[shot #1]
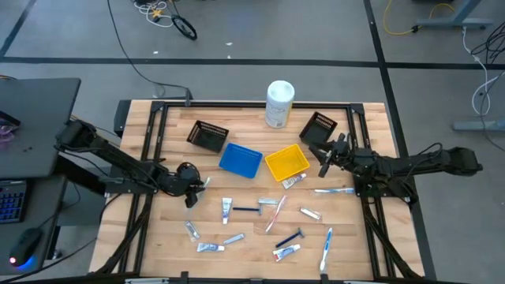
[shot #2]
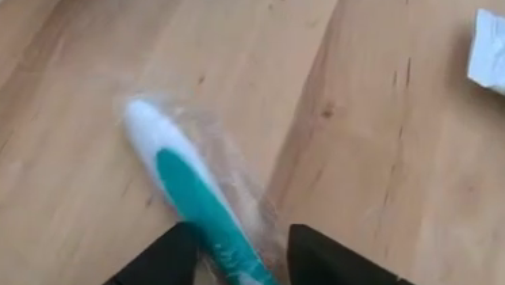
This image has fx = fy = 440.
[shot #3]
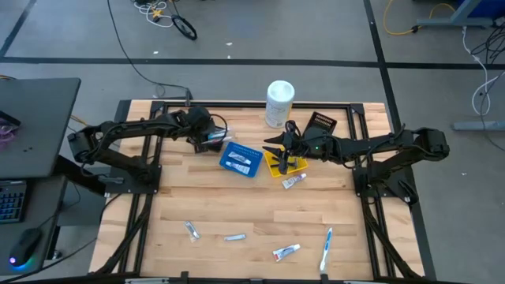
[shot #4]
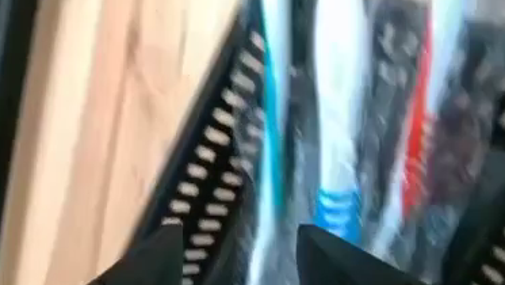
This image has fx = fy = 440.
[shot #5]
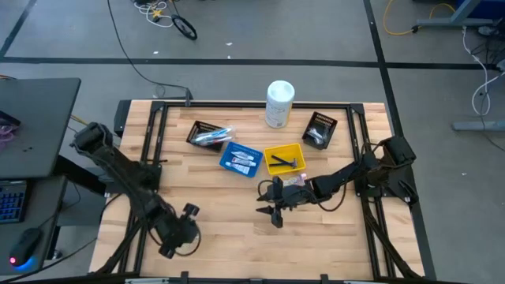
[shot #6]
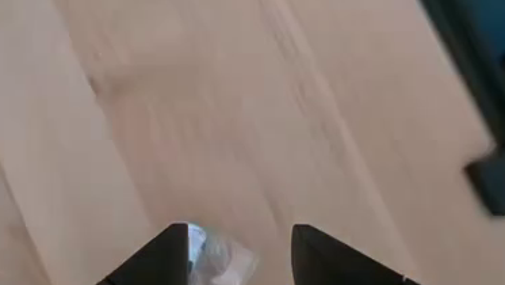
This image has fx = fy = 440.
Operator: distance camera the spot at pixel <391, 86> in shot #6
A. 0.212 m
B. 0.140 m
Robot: A
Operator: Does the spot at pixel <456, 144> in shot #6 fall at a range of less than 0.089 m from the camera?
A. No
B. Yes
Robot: A
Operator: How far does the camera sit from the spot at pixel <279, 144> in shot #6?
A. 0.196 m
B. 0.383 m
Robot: A
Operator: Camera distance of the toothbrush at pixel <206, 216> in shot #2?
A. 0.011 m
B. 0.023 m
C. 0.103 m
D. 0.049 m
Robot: C
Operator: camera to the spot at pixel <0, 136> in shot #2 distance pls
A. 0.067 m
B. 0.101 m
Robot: B
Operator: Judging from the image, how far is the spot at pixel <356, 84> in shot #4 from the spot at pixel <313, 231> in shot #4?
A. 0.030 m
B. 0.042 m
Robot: B
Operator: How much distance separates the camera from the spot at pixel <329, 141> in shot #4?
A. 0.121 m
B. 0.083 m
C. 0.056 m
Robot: A
